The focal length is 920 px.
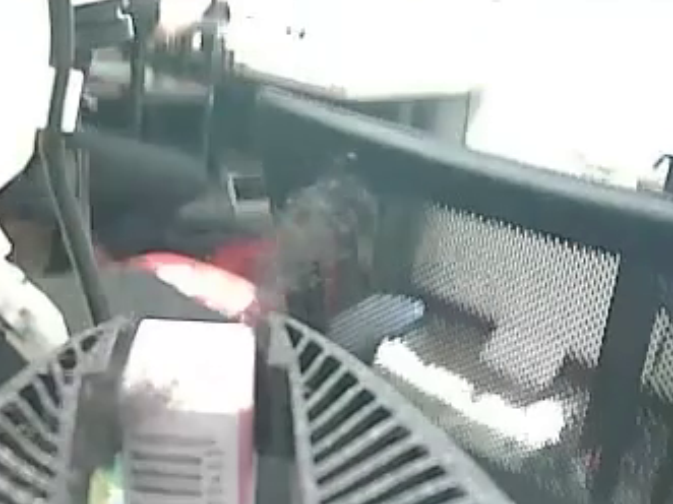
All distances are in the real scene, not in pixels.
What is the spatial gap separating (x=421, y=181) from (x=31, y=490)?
0.542 metres

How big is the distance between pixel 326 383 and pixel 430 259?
1.733 feet

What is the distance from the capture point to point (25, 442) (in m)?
0.098

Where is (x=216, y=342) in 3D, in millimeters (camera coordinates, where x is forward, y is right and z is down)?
(125, -16, 12)

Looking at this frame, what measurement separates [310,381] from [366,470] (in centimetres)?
2.0

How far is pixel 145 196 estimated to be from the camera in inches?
70.32

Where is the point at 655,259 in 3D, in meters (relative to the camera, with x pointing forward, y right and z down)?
(0.542, 0.178, 0.003)

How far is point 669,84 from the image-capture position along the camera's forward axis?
6.256ft

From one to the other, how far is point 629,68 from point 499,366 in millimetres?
1500

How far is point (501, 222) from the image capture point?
0.595 meters

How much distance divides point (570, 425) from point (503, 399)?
0.047m

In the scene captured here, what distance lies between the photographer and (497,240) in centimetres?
60.3

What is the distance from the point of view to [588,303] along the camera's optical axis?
0.575m

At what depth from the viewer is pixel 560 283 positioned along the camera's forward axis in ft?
1.918

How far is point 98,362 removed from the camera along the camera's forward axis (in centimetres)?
11.2

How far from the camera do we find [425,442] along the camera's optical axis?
10.1 centimetres

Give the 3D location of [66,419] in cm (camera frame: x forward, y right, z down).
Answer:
(10.2, -3.0, 1.9)
